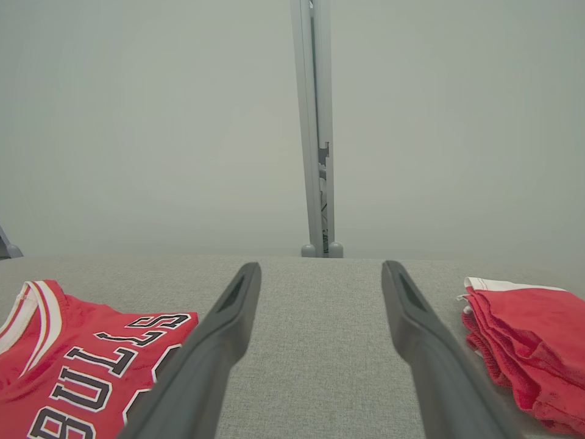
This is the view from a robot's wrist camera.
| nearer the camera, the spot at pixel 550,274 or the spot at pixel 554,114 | the spot at pixel 550,274 |
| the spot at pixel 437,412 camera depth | 5.8 cm |
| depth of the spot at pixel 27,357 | 29.7 cm |
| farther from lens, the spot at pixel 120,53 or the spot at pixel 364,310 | the spot at pixel 120,53 |
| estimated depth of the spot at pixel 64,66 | 73.0 cm |
